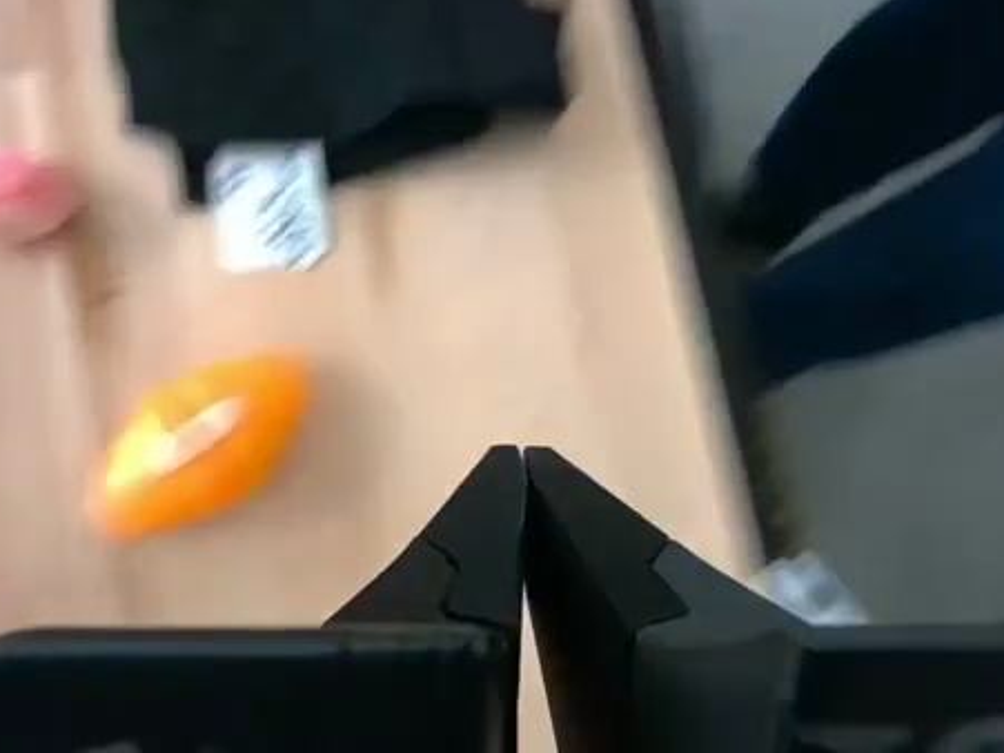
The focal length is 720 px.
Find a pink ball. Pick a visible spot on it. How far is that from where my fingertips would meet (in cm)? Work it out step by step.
Where the fingertips would meet: at (534, 484), depth: about 11.0 cm
Pink ball: at (10, 197), depth: about 21.4 cm
Forward = object depth - fingertip depth = 21.4 - 11.0 = 10.4 cm
Right of the fingertips: about -14.7 cm
Down from the fingertips: about -6.7 cm
Straight-line distance = sqrt(forward^2 + right^2 + down^2) = sqrt(10.4^2 + (-14.7)^2 + (-6.7)^2) = 19.2 cm
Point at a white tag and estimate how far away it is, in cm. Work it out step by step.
Pixel: (268, 183)
Edge pixels: (269, 145), (269, 268)
Span in the image = 268 - 145 = 123 px
True span: about 4.4 cm
Distance from the camera = focal length * true span / span in the image = 720 * 4.4 / 123 = 25.8 cm
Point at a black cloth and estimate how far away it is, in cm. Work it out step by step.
Pixel: (357, 50)
Edge pixels: (128, 75), (557, 75)
Span in the image = 557 - 128 = 429 px
True span: about 15.3 cm
Distance from the camera = focal length * true span / span in the image = 720 * 15.3 / 429 = 25.7 cm
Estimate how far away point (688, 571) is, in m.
0.07
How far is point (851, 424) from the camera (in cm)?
106.6
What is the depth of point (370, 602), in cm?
6.1
